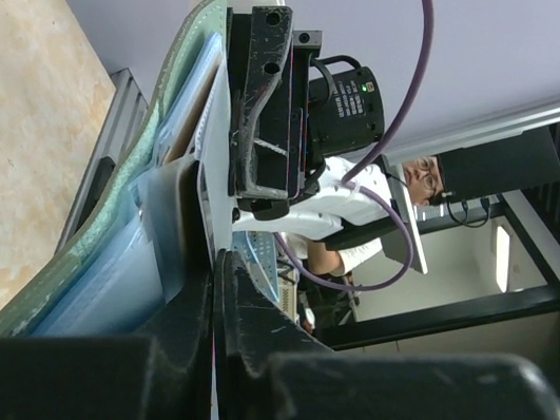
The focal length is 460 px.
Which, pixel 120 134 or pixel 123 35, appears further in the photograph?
pixel 123 35

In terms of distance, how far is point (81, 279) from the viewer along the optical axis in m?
0.091

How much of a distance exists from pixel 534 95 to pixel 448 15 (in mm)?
228

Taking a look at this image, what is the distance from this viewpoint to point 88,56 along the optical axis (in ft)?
1.877

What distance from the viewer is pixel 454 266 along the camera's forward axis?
14.524 ft

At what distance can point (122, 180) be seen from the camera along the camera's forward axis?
10.7 centimetres

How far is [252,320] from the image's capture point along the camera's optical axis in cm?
8.6

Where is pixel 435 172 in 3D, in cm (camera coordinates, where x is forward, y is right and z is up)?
(94.7, 30.3, 7.5)

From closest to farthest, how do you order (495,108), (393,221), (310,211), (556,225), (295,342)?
(295,342), (310,211), (393,221), (495,108), (556,225)

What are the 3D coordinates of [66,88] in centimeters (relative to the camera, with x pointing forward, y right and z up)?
(49.9, -24.7, 14.2)

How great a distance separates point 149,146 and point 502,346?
4.827m

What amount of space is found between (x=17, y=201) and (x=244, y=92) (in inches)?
10.52

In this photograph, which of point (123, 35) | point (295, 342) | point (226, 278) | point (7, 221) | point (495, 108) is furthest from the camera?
point (495, 108)

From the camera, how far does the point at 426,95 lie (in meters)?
0.775

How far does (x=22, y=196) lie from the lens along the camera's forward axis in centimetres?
37.8

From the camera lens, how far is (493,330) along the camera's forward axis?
4339 millimetres

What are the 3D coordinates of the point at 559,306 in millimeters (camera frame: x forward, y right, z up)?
(4270, 2396, -834)

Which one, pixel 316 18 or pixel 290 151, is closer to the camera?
pixel 290 151

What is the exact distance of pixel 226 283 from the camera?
107mm

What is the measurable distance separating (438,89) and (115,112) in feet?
1.673

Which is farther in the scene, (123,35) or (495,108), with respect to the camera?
(495,108)

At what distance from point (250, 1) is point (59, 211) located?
28.6 centimetres

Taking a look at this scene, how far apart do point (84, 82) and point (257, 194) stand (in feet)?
1.408
